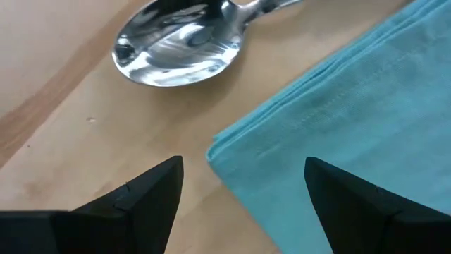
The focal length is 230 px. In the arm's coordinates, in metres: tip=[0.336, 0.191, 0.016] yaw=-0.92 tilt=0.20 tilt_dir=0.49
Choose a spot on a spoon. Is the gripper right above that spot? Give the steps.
Spoon: pixel (180, 46)
Going straight down, the gripper lands at: (247, 166)
Error right in the image ≈ -0.030 m
Error up in the image ≈ 0.056 m
Image right, in the arm's axes = (cos(yaw), sin(yaw)) = (cos(-0.92), sin(-0.92)) = (0.606, -0.796)
Image up, in the arm's axes = (-sin(yaw), cos(yaw)) = (0.796, 0.606)
Move = error right · image right + error up · image up = -0.030 · (0.606, -0.796) + 0.056 · (0.796, 0.606) = (0.026, 0.058) m
New position = tip + move = (0.336, 0.191) + (0.026, 0.058) = (0.362, 0.249) m
Length of the move = √(0.026² + 0.058²) = 0.064 m
Lined up (within 0.02 m)? 0.064 ≥ 0.02, so no
